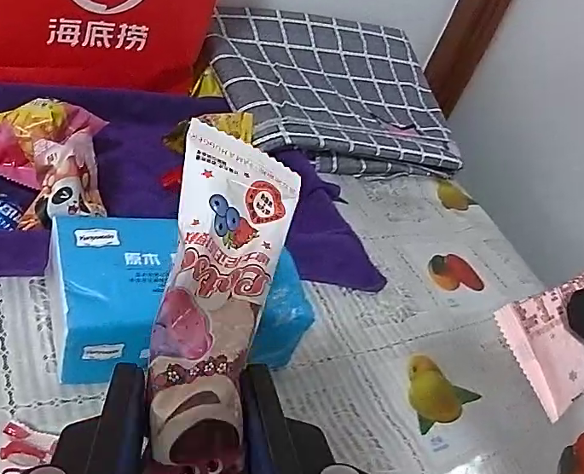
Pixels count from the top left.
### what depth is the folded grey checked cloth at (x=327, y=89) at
24.0 inches

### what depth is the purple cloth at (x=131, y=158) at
18.0 inches

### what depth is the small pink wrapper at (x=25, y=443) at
9.5 inches

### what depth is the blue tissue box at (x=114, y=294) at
10.7 inches

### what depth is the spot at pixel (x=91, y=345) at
10.4 inches

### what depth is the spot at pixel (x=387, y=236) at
21.0 inches

